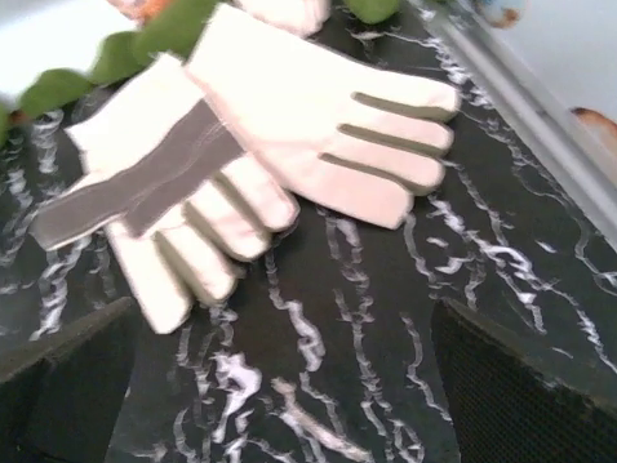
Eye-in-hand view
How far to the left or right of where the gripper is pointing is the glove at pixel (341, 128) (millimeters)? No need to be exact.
right: 39 mm
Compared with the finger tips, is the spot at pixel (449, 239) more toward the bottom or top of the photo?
top
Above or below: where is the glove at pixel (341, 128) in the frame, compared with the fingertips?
above
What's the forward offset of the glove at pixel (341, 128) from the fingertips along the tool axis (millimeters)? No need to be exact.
255 mm
